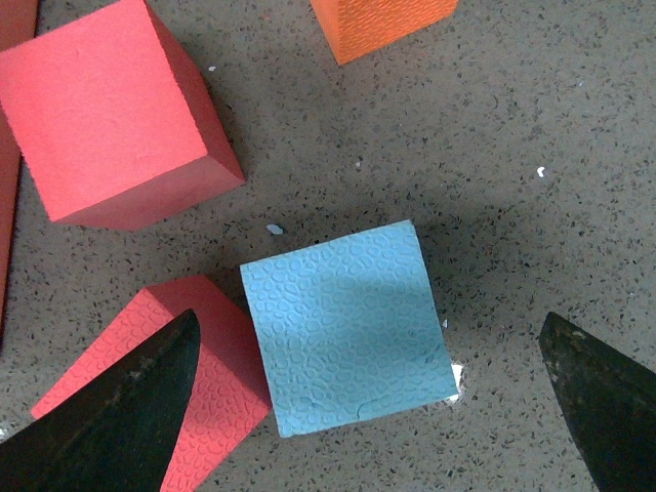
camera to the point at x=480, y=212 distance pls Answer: Around 7.5 inches.
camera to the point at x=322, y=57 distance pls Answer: Around 7.5 inches.
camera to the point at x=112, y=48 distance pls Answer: Around 5.2 inches.
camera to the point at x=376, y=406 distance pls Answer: Around 5.0 inches.
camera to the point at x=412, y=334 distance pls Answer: Around 5.0 inches.
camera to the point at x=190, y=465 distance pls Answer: Around 5.1 inches.
